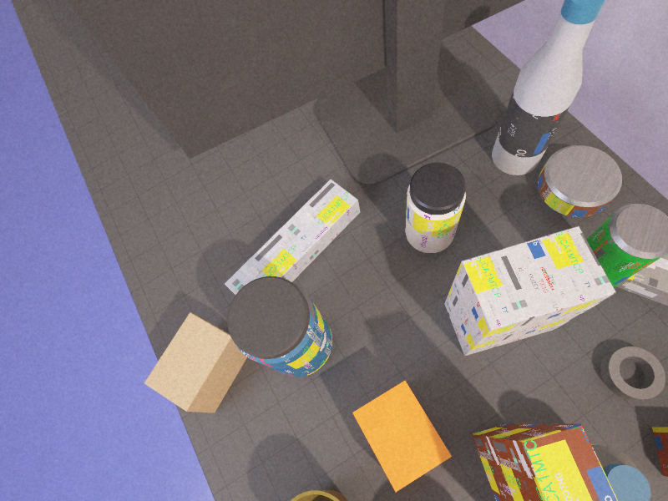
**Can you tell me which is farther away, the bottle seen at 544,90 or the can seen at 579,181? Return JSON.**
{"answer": "can"}

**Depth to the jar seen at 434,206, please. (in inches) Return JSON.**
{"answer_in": 16.6}

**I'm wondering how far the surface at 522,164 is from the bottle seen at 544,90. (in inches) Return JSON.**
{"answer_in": 4.8}

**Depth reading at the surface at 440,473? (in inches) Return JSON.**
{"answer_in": 17.2}

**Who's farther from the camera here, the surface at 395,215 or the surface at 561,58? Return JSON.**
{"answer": "surface at 395,215"}

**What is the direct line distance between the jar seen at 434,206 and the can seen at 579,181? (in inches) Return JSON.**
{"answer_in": 8.2}

